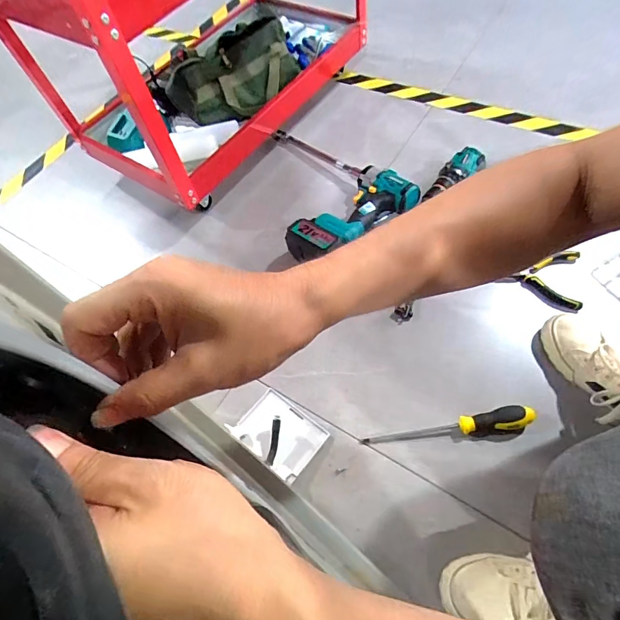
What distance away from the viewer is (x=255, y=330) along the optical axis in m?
0.189

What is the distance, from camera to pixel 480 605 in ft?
1.432

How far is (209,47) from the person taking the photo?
0.703 metres

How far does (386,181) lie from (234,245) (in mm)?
298

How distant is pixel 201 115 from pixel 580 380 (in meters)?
0.743

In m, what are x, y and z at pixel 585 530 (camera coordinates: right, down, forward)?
(0.126, 0.101, 0.184)

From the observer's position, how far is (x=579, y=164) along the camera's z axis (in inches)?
10.19

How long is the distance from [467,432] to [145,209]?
71.2 centimetres

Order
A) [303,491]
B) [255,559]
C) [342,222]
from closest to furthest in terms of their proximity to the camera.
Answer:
[255,559]
[303,491]
[342,222]

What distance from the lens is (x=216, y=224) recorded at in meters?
0.797

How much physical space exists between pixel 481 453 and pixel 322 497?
0.223 m

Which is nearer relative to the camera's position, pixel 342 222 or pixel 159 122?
pixel 159 122

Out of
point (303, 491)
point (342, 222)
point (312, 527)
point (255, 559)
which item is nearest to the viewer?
point (255, 559)

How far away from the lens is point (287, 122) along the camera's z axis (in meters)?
0.794

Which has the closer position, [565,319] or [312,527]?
[312,527]

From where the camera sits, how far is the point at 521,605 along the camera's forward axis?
0.428 meters

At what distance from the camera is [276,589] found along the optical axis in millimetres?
156

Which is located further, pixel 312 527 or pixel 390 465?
pixel 390 465

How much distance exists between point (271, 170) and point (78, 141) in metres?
0.375

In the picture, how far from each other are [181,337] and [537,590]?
481 mm

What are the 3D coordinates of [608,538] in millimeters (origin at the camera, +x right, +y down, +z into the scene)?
(130, 99, 176)

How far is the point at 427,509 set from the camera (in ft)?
1.731

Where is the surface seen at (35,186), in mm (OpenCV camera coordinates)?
(-564, -254, 828)
